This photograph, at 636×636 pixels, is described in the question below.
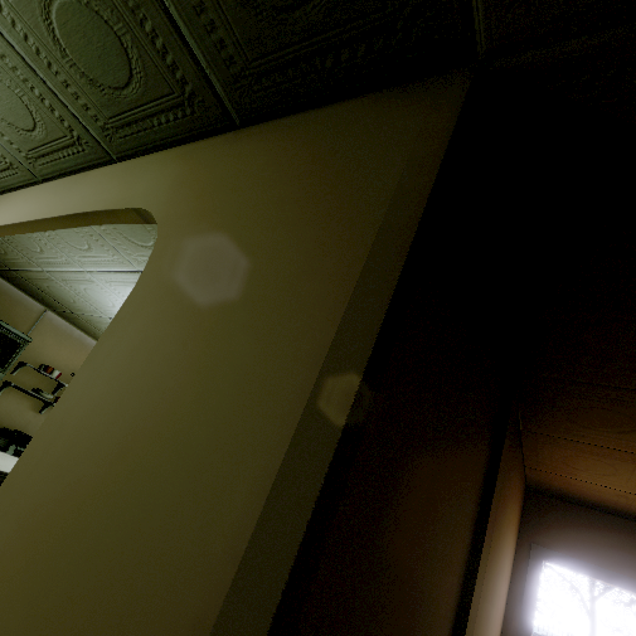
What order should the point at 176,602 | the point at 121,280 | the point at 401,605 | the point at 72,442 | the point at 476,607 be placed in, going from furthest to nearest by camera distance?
1. the point at 121,280
2. the point at 476,607
3. the point at 401,605
4. the point at 72,442
5. the point at 176,602

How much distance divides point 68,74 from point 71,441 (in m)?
1.82

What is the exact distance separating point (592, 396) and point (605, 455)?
1.02 meters

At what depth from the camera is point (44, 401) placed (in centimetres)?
644

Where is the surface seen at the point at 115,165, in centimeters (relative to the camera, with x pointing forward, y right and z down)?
(239, -123, -91)

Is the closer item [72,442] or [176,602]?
[176,602]

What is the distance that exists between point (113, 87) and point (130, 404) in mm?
1633

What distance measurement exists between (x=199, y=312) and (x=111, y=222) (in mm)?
1320

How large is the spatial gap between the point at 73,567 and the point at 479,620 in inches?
112

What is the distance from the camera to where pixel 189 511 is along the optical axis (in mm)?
805

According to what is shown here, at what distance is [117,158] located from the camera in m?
2.35

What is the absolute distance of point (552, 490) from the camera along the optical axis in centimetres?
451

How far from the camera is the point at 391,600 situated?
1116 mm

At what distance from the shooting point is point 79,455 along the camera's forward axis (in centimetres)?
105

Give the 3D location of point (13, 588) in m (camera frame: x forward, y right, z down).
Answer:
(0.87, -0.73, 0.65)

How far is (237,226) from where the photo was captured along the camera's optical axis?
1.39 meters

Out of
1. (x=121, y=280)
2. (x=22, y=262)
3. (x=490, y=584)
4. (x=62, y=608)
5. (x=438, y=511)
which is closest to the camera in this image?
(x=62, y=608)

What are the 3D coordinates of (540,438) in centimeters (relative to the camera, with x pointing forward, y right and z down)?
(348, 185, 103)

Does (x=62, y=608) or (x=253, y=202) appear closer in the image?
(x=62, y=608)

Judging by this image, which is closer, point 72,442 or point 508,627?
point 72,442

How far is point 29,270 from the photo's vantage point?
4.94m

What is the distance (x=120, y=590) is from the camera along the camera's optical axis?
761 mm

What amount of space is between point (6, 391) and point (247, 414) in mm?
7038
